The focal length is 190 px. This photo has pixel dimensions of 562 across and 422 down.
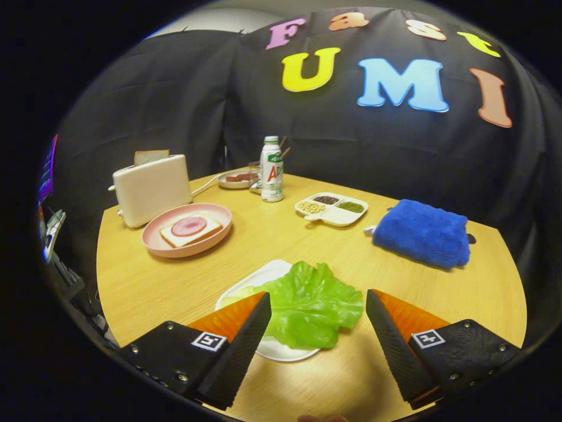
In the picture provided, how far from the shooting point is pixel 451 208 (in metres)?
0.451

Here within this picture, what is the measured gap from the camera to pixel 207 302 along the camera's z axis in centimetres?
19.7

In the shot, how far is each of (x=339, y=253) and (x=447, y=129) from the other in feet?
1.744

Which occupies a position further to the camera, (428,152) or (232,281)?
(428,152)

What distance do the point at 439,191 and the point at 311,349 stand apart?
2.079 ft

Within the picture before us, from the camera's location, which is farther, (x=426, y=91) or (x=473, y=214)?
(x=473, y=214)

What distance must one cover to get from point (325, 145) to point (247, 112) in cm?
54.6

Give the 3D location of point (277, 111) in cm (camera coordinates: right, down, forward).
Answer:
(-4.2, -52.9, 78.7)

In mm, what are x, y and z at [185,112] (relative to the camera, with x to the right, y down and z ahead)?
(-553, -601, 808)

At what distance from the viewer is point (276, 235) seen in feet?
1.124

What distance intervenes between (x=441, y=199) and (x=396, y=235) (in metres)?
0.418

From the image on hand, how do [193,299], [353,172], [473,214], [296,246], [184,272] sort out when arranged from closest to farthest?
[193,299], [184,272], [296,246], [473,214], [353,172]

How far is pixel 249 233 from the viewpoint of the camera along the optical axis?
353mm

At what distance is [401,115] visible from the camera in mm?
441

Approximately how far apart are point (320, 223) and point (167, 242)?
0.982 feet

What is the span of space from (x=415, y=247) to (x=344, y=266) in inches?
4.63

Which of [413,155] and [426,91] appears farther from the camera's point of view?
[413,155]

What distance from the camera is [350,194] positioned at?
546 mm

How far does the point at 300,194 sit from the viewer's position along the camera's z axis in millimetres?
545

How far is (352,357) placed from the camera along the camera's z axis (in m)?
0.116

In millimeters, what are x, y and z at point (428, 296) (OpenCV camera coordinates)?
(184, 128, 169)

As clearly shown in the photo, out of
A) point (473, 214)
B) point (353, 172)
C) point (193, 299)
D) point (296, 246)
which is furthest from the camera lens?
point (353, 172)

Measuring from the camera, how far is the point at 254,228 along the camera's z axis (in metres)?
0.369
